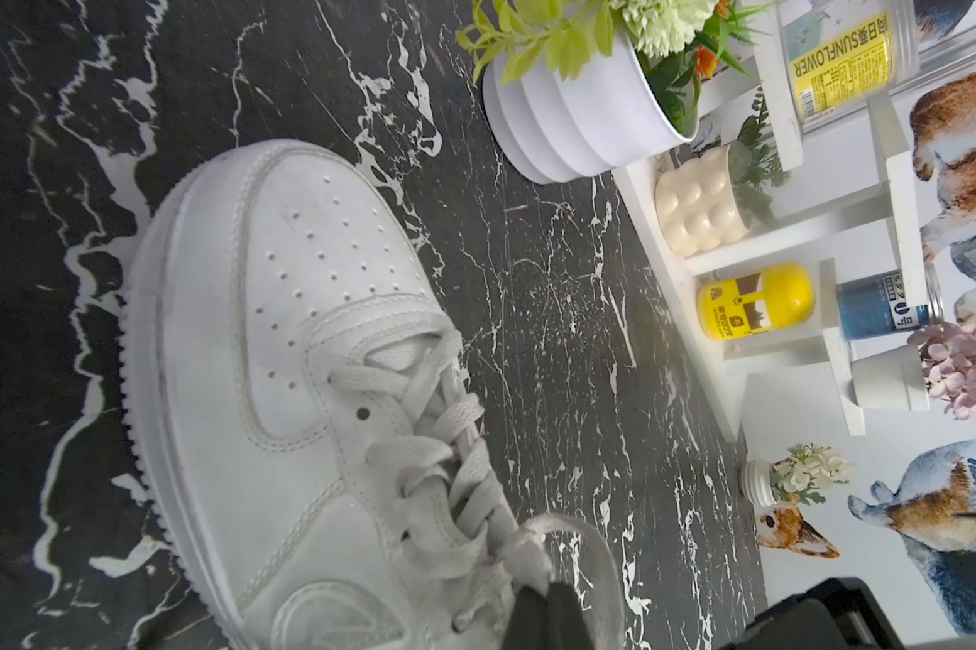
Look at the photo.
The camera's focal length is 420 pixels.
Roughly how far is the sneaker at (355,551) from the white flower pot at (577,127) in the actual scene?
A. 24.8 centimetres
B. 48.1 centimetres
A
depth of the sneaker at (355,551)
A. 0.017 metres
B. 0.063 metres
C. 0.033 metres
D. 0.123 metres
D
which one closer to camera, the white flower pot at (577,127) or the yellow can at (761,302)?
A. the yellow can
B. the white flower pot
B
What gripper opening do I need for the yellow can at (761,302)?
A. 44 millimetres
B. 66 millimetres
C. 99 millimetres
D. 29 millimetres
B
